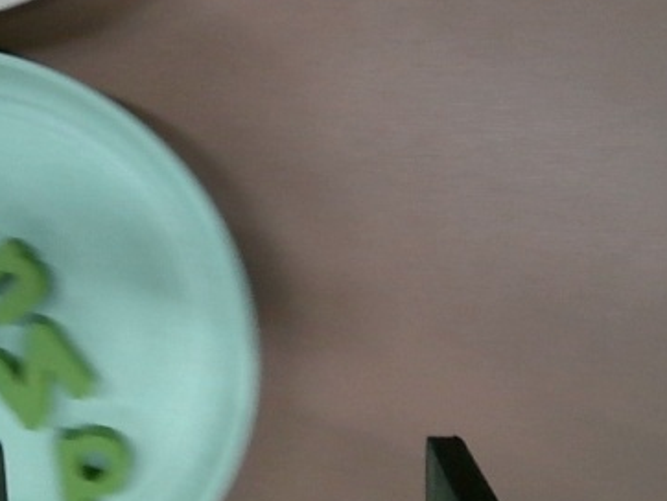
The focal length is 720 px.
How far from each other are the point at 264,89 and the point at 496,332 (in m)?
0.120

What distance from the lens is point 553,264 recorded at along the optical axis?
0.262m

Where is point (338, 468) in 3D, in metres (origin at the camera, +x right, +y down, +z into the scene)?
(0.001, 0.080, 0.273)

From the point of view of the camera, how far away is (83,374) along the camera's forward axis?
0.245 metres

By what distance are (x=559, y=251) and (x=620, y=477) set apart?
92 mm

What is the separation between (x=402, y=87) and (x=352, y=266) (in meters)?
0.064

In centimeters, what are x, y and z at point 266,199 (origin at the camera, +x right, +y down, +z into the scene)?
(-2.4, -1.8, 24.6)

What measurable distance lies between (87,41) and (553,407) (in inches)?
8.32

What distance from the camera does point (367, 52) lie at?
0.781 ft

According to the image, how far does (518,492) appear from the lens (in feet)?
0.925

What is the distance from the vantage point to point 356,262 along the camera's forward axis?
0.836 feet

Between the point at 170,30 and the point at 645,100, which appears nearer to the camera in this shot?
the point at 170,30

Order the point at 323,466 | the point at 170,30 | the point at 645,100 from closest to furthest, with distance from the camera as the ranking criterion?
the point at 170,30, the point at 645,100, the point at 323,466

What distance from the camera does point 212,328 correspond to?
0.798 ft

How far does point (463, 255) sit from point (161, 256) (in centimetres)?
10.5

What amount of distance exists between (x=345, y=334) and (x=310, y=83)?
0.294ft

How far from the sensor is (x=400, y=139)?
0.246m

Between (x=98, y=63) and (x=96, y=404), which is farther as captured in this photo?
(x=96, y=404)

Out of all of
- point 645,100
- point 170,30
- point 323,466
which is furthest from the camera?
point 323,466

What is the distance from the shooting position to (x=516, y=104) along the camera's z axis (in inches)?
9.73

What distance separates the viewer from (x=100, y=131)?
0.721 ft

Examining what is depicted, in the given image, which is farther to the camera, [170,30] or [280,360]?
[280,360]

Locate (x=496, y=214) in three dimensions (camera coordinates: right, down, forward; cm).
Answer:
(5.6, -1.3, 25.6)
